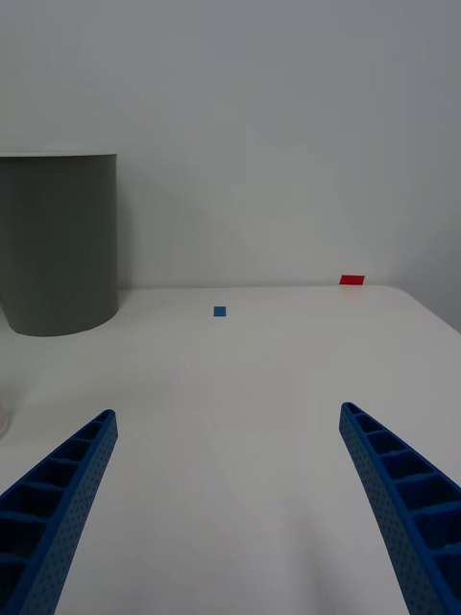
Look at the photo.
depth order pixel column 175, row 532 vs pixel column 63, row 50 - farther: pixel column 63, row 50
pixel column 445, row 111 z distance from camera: 23.3 inches
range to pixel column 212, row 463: 12.4 inches
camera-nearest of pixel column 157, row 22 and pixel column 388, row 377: pixel column 388, row 377
